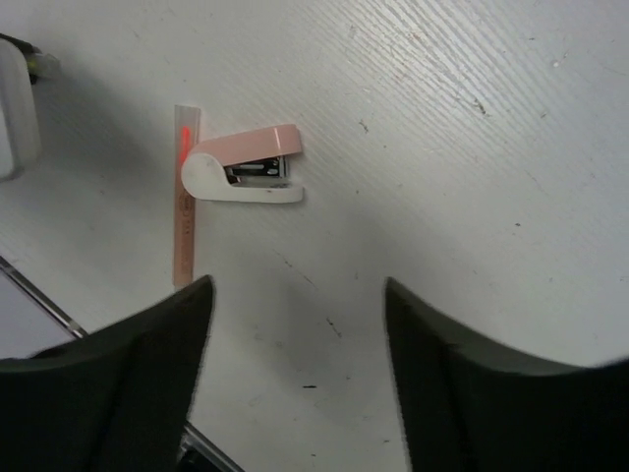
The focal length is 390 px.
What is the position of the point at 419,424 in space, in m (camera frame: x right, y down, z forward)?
(0.027, 0.047, 0.098)

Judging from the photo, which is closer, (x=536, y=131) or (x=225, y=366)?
(x=536, y=131)

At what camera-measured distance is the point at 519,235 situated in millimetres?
213

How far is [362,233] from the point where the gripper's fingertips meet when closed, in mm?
90

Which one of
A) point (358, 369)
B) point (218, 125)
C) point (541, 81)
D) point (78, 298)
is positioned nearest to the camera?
point (541, 81)

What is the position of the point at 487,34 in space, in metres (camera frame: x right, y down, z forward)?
(0.087, -0.104, 0.191)

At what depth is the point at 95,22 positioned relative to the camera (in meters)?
0.226

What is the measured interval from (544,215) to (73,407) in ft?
0.735

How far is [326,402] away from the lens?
267mm

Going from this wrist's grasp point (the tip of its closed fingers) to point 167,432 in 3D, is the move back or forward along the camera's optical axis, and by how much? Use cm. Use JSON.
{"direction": "back", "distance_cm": 4.8}

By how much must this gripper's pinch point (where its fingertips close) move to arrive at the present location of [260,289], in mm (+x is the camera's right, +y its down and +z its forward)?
(-29, 15, 103)

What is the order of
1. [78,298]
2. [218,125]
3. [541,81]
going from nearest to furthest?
[541,81]
[218,125]
[78,298]

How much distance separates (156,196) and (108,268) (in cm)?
6.9

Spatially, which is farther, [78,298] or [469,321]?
[78,298]

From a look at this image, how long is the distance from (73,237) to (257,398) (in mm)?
174

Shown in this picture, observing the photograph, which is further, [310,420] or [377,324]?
[310,420]

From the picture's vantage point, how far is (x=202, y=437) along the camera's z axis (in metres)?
0.298

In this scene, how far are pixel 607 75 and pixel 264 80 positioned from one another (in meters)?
0.175

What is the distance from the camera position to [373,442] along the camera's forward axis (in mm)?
269

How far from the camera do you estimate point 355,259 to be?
0.235 m

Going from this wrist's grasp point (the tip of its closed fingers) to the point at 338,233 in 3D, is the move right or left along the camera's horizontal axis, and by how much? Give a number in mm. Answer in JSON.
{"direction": "right", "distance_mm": 21}

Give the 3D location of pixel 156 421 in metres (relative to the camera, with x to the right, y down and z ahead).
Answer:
(-0.039, 0.044, 0.094)

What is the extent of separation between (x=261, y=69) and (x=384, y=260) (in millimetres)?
131

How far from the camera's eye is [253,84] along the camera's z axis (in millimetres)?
219

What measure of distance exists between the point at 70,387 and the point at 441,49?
21.0 centimetres

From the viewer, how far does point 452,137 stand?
206 millimetres

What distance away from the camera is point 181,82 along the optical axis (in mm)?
226
